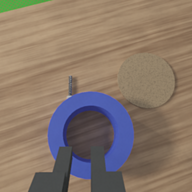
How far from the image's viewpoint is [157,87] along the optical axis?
1.067 ft

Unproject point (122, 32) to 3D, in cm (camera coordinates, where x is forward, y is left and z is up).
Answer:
(34.9, -4.8, 11.5)

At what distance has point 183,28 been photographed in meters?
0.36

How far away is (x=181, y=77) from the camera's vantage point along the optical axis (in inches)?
13.22

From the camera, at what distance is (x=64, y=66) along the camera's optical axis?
1.081 feet

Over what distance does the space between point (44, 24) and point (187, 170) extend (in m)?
0.34

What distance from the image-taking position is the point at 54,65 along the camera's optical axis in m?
0.33

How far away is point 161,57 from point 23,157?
28.1 cm

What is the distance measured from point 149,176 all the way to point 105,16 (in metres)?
0.28

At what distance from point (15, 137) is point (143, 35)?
27.7 centimetres

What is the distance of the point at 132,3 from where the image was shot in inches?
14.32

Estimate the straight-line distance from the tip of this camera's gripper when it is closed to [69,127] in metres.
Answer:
0.12

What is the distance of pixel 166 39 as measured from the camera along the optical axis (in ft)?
1.15

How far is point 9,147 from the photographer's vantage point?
0.972ft

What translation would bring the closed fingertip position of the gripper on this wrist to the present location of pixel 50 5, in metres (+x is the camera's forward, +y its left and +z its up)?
(0.163, 0.070, 0.222)

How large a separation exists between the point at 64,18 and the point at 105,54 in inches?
3.96

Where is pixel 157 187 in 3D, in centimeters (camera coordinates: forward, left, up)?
(29.4, -9.4, -13.9)

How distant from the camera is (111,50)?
0.34 metres

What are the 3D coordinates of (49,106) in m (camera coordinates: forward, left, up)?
(0.313, 0.075, -0.017)

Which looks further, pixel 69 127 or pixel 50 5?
pixel 50 5

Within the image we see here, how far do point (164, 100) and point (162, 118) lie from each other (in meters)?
0.03
